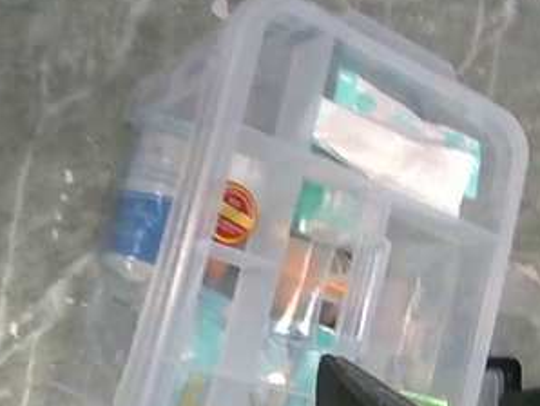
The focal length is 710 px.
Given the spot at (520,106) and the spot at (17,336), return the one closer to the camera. spot at (17,336)
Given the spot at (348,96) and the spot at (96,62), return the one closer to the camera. spot at (348,96)
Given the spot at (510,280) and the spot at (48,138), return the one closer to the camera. spot at (48,138)
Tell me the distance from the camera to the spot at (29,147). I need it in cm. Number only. 35.1
